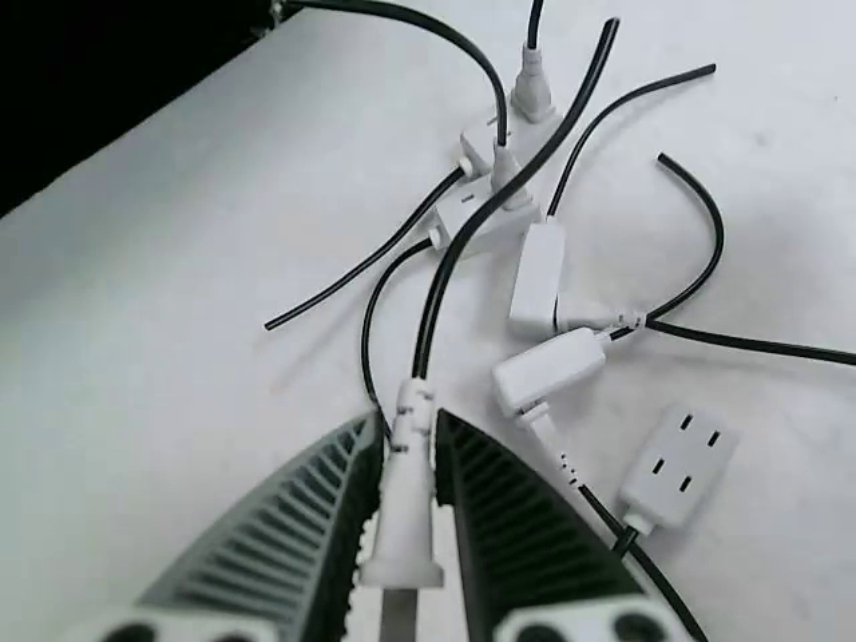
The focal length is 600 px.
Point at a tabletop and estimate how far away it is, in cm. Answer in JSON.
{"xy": [162, 336], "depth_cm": 34.3}
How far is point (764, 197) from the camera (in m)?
0.288
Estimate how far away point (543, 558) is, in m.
0.089
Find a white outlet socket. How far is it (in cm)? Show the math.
Position in the image: (681, 468)
Endpoints: (645, 522), (711, 416)
Apparent size = sqrt((711 - 645)^2 + (522 - 416)^2) = 125 px
Actual size ≈ 5.1 cm
Distance from the camera = focal length * actual size / apparent size = 600 * 5.1 / 125 = 24.5 cm
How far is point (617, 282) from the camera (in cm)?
29.1
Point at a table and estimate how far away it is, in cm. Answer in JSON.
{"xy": [162, 308], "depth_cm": 34.9}
